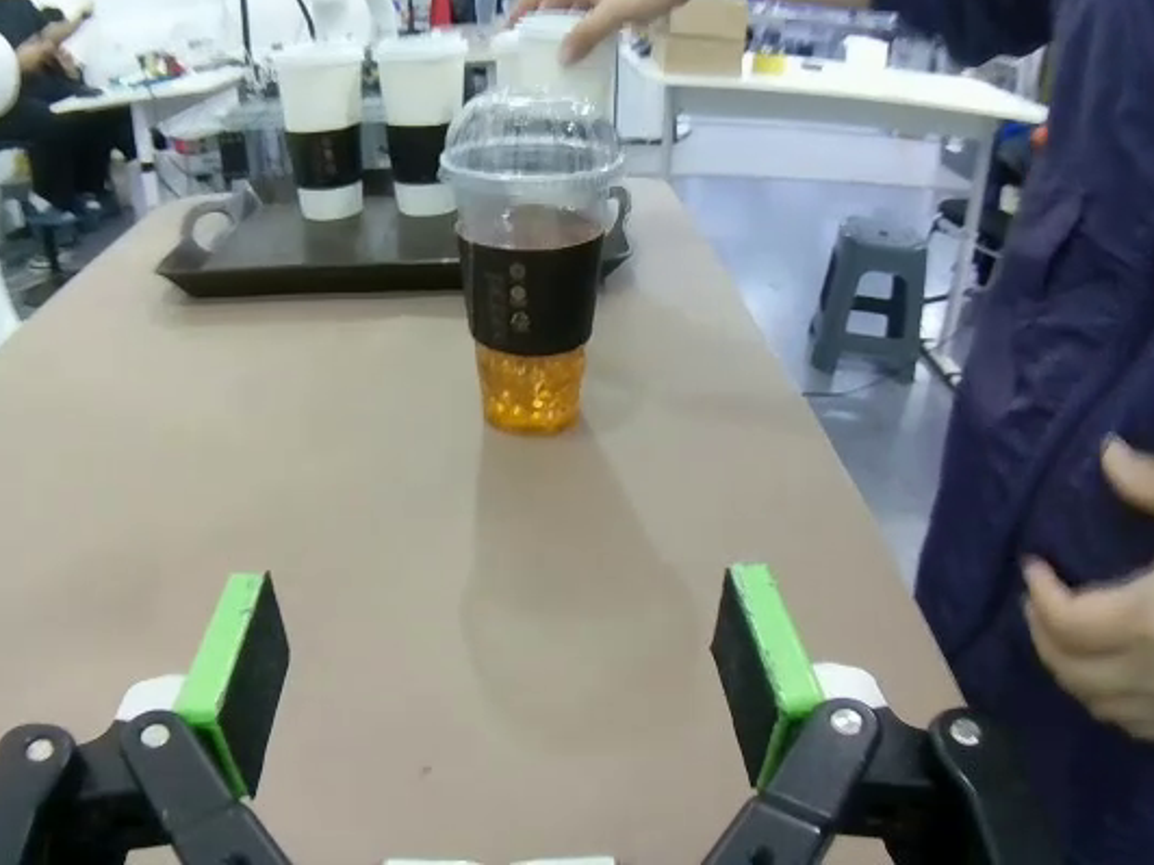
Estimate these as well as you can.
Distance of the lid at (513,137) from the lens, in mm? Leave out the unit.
351

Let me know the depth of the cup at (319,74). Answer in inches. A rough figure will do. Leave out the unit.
27

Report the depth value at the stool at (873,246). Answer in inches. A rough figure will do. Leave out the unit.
81

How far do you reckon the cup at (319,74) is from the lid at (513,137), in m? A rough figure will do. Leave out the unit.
0.40

